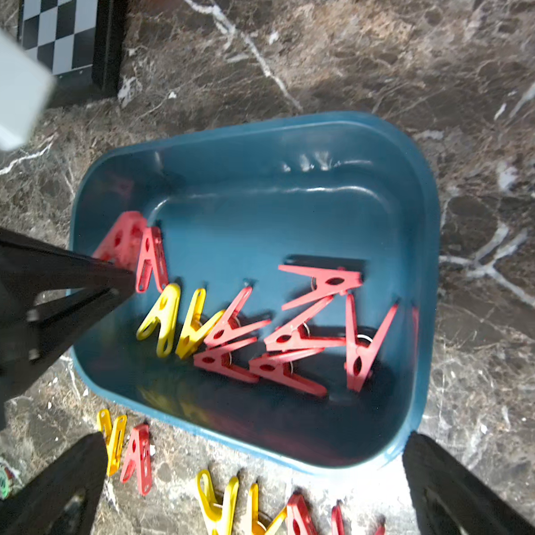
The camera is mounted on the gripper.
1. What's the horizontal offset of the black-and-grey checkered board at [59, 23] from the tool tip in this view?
It's 0.199 m left.
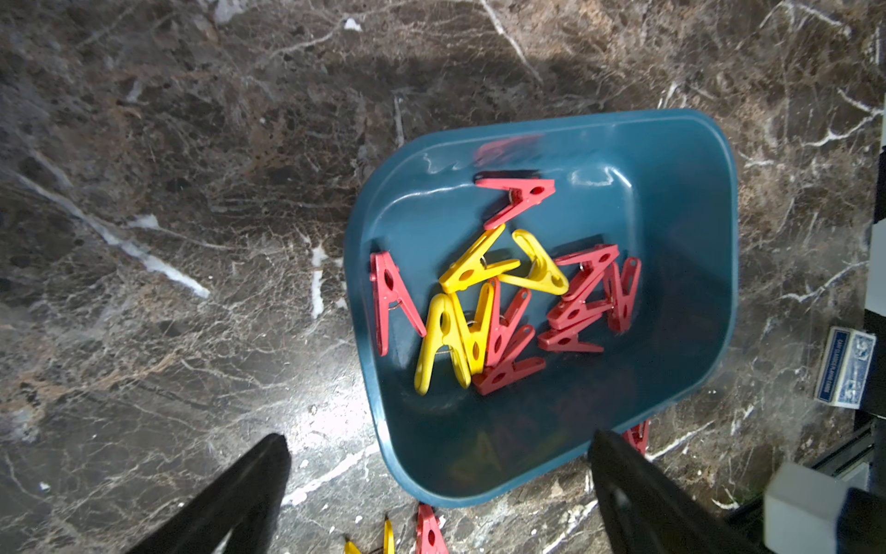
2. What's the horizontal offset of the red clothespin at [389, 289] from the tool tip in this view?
It's 0.026 m left.
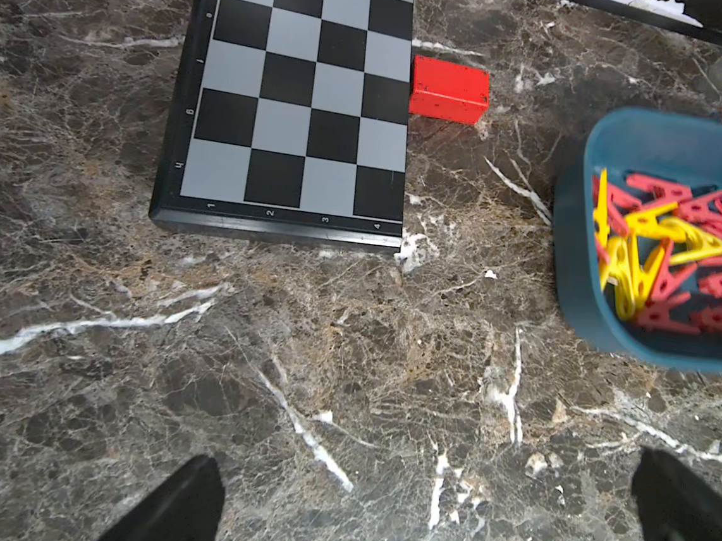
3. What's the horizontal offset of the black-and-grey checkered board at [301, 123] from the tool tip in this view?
It's 0.076 m left.
